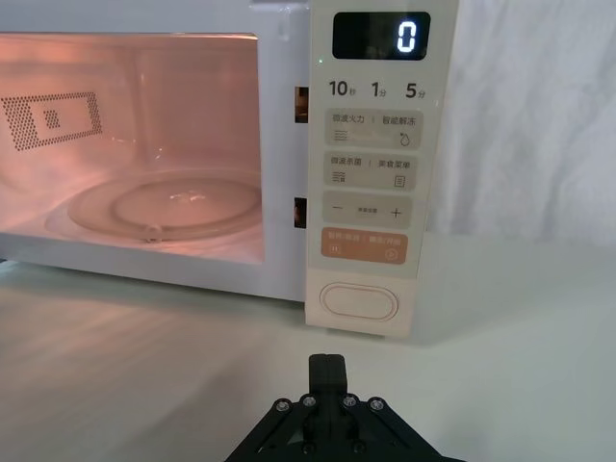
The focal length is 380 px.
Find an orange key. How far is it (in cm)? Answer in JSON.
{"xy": [364, 245], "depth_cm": 25.7}
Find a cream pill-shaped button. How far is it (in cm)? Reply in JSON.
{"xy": [358, 301], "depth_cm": 27.6}
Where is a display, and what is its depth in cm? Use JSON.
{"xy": [379, 38], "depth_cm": 20.6}
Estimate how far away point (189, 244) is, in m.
0.346
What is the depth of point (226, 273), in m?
0.320
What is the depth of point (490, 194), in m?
0.530
